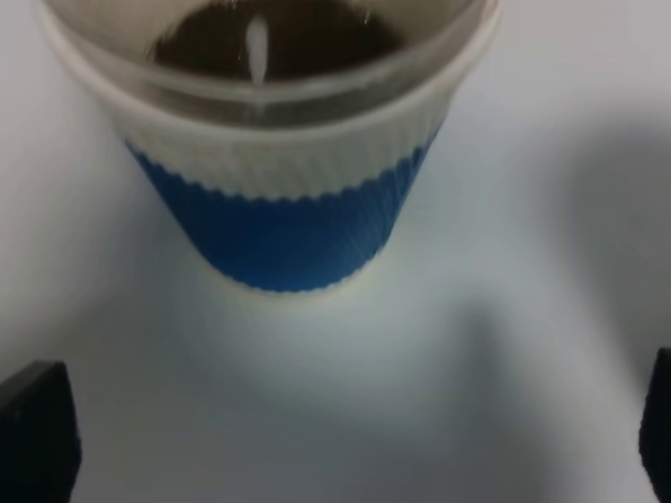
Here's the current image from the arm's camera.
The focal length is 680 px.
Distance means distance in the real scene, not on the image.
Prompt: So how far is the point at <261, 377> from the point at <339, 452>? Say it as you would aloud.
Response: three centimetres

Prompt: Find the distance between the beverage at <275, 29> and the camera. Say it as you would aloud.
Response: sixteen centimetres

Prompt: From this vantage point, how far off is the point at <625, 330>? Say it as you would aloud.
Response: eighteen centimetres

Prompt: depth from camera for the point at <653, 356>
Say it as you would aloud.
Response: eighteen centimetres

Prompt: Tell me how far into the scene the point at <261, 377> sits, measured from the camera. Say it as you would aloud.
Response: seventeen centimetres

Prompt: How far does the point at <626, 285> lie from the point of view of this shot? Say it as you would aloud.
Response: eighteen centimetres

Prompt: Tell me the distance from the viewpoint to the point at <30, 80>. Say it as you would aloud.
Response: twenty centimetres

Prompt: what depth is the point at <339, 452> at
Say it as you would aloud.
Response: sixteen centimetres

